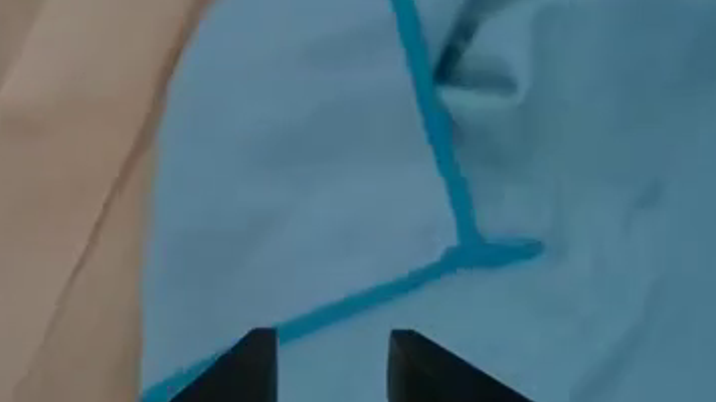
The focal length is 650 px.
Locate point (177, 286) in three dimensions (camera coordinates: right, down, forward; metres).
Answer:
(-0.058, 0.027, 0.203)

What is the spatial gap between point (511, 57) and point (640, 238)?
9.5cm

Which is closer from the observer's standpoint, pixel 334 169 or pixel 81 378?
pixel 81 378

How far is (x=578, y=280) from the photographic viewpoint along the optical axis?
0.250 metres

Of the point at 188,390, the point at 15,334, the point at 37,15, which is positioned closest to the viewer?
the point at 188,390

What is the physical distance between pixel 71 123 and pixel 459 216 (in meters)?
0.137

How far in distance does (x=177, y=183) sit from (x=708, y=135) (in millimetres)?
197

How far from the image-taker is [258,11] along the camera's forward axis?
222 mm

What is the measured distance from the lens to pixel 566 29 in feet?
0.741

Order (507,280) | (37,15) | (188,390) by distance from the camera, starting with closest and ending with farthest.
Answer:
(188,390)
(37,15)
(507,280)

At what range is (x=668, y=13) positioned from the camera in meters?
0.236

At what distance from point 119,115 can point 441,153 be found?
4.30 inches

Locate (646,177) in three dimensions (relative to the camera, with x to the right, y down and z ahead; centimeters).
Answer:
(10.7, -0.8, 25.8)

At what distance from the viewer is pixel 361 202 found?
0.231 meters

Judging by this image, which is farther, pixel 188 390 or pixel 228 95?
pixel 228 95

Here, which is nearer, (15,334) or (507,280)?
(15,334)

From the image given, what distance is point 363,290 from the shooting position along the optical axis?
222mm

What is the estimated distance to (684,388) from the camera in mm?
253

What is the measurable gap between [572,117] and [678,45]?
1.79 inches

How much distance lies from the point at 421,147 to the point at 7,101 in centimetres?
13.8

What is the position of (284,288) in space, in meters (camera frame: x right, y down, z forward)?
(-0.025, 0.029, 0.214)

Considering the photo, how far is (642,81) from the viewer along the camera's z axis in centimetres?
24.1

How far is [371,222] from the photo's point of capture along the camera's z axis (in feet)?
0.755
